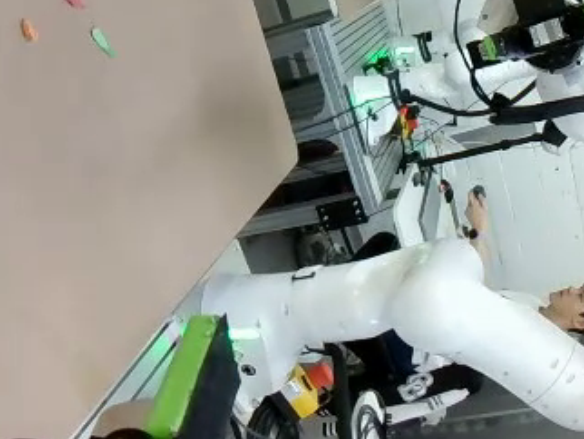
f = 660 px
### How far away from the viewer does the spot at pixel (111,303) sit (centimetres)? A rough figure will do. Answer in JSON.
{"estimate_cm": 57}

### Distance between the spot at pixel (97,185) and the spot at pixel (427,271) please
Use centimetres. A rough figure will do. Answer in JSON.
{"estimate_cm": 43}

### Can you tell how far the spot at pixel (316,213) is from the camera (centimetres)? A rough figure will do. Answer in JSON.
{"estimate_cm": 216}

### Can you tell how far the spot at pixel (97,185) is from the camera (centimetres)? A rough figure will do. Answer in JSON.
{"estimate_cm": 58}

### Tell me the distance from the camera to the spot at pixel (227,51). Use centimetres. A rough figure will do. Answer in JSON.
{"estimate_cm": 87}

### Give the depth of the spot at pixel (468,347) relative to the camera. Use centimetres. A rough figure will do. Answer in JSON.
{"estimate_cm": 80}

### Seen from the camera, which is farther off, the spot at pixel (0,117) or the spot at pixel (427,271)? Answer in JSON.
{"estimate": "spot at pixel (427,271)"}

